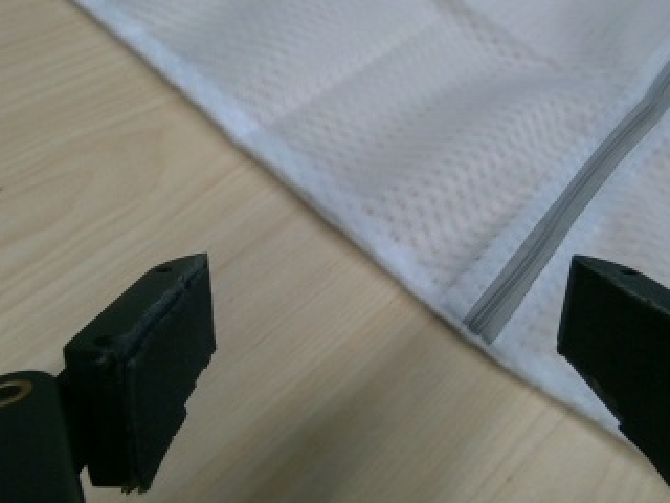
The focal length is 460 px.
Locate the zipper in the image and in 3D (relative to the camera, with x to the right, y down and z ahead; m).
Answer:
(574,198), at (0.102, -0.023, 0.190)

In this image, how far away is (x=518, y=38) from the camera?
0.777 ft

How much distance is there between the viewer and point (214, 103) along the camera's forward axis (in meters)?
0.193

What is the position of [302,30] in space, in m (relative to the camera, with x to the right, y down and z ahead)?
(-0.015, -0.106, 0.217)

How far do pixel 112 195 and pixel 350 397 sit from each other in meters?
0.111

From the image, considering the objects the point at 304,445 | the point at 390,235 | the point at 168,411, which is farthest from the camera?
the point at 390,235

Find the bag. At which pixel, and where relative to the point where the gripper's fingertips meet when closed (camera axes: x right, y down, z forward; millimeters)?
(488,135), offset (54, -58, 82)

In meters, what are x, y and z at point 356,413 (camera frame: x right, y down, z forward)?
(0.007, 0.051, 0.142)

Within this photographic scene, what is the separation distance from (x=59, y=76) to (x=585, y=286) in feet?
0.684

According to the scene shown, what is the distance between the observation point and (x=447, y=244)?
173 millimetres

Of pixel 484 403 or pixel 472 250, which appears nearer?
pixel 484 403

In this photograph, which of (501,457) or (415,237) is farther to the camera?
(415,237)

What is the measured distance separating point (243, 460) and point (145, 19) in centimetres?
19.4

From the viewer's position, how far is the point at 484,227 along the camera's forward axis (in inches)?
7.02

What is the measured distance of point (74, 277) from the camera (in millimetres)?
152

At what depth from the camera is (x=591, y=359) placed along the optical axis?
90 mm

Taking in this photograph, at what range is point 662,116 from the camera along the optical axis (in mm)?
222

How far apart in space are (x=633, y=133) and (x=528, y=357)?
0.134 meters

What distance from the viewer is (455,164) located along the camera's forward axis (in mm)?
187
